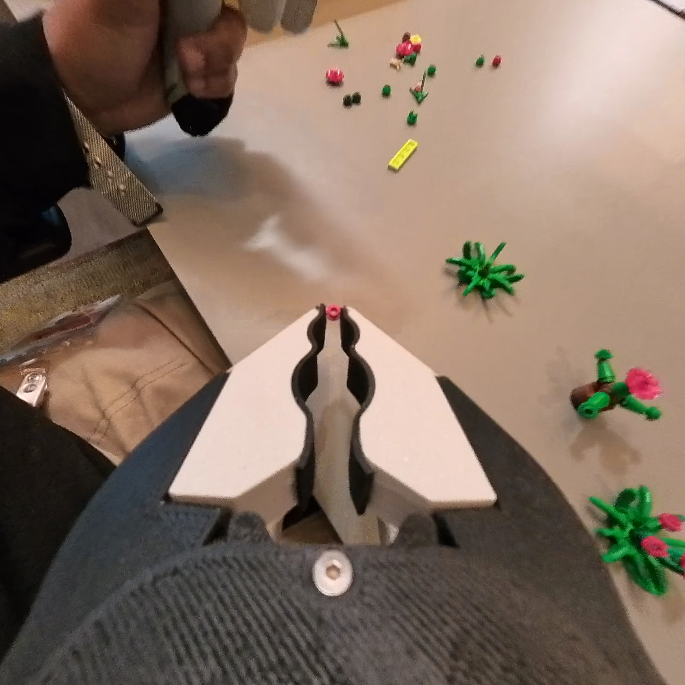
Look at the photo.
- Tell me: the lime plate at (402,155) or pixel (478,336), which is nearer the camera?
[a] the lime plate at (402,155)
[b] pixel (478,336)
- [b] pixel (478,336)
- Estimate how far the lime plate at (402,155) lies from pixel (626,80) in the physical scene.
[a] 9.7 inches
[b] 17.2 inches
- [a] 9.7 inches
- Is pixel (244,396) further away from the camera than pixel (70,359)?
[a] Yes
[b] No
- [b] No
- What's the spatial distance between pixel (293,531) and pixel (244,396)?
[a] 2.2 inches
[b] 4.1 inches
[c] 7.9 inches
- [b] 4.1 inches
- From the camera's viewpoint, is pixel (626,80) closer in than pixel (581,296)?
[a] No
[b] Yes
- [a] No
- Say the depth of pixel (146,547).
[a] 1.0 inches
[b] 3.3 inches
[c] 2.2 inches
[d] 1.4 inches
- [c] 2.2 inches
